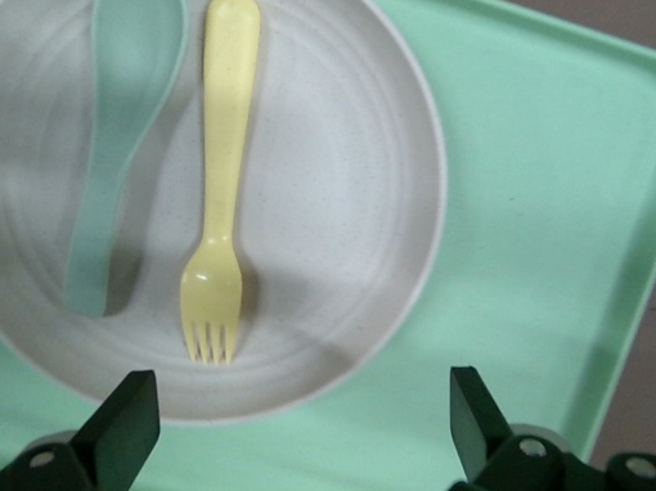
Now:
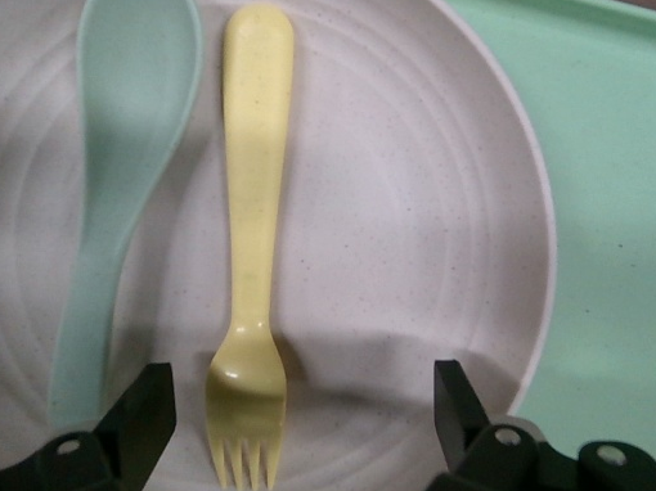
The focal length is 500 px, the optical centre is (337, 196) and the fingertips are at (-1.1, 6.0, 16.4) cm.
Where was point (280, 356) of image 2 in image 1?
[238, 264]
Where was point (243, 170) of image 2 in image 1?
[217, 121]
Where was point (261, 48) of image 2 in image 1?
[234, 27]
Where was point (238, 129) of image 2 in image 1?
[214, 89]
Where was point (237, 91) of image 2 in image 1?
[214, 60]
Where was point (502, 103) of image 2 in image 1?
[413, 82]
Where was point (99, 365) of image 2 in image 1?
[102, 268]
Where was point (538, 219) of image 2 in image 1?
[435, 172]
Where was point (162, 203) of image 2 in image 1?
[154, 143]
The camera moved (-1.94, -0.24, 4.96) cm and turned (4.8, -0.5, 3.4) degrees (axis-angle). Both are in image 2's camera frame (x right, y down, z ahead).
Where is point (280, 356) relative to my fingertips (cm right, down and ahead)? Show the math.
Same point in image 1: (238, 264)
Lens distortion: small
Corrected for the turn = (238, 264) rotated by (-4.8, 0.5, -3.4) degrees = (247, 313)
Parallax in y = 313 − 356 = -43 px
Pixels from centre = 313 − 196 = 117 px
Depth = (focal length × move down − pixels from centre × move ahead) / parallax = (500 × (-0.24) − 117 × 4.96) / (-43) = (-120 − 580.32) / (-43) = -700.32 / (-43) = 16.3 cm
Right of the camera = (x − centre x) × depth / focal length = (280 − 337) × 16.3 / 500 = -1.9 cm
Down from the camera = (y − centre y) × depth / focal length = (356 − 196) × 16.3 / 500 = 5.2 cm
Offset = (right, down, depth) − fingertips = (-1.9, 5.2, 16.3) − (-1.1, 6.0, 16.4) = (-0.8, -0.8, -0.1) cm
Is that point where the fingertips would close? yes
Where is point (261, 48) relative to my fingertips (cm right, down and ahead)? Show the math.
Same point in image 1: (234, 27)
Lens distortion: small
Corrected for the turn = (234, 27) rotated by (-4.8, 0.5, -3.4) degrees = (233, 79)
Parallax in y = 79 − 48 = 31 px
Pixels from centre = 79 − 196 = -117 px
Depth = (focal length × move down − pixels from centre × move ahead) / parallax = (500 × (-0.24) − (-117) × 4.96) / 31 = (-120 − (-580.32)) / 31 = 460.32 / 31 = 14.8 cm
Right of the camera = (x − centre x) × depth / focal length = (261 − 337) × 14.8 / 500 = -2.2 cm
Down from the camera = (y − centre y) × depth / focal length = (48 − 196) × 14.8 / 500 = -4.4 cm
Offset = (right, down, depth) − fingertips = (-2.2, -4.4, 14.8) − (-1.1, 6.0, 16.4) = (-1.1, -10.4, -1.6) cm
Is that point where the fingertips would close? no
